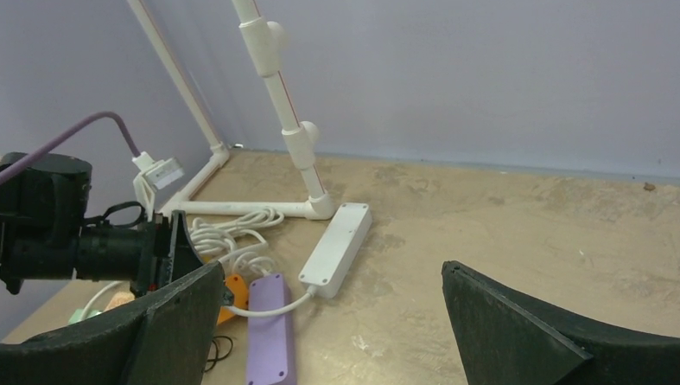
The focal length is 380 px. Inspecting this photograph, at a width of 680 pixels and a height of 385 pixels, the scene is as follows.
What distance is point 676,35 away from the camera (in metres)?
0.420

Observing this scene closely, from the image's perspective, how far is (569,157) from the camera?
569 millimetres

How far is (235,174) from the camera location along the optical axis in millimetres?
866

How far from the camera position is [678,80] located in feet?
1.457

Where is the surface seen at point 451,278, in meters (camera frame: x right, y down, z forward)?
(0.039, 0.030, 0.133)

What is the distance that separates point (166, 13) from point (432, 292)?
2.642 feet

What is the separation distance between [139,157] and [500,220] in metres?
0.470

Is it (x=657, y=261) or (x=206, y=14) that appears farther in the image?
(x=206, y=14)

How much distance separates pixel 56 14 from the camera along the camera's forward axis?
68.1 cm

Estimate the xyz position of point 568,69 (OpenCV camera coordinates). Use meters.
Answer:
(0.304, -0.163, 0.496)

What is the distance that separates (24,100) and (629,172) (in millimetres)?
994

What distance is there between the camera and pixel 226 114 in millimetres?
950

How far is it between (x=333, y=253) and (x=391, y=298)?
10.3 cm

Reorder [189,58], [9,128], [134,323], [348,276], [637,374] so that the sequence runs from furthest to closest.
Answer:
[189,58]
[9,128]
[348,276]
[134,323]
[637,374]

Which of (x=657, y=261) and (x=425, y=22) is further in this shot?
(x=425, y=22)

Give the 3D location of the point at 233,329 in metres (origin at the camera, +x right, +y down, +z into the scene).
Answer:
(-0.147, 0.189, 0.516)

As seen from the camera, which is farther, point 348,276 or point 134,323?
point 348,276

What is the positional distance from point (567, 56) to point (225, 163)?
0.727 metres

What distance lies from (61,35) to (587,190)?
92.7 cm

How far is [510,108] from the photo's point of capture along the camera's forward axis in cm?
57.0

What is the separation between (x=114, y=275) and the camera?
0.339 meters

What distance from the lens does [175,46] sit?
87.9 cm

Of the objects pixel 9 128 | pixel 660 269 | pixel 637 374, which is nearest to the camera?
pixel 637 374
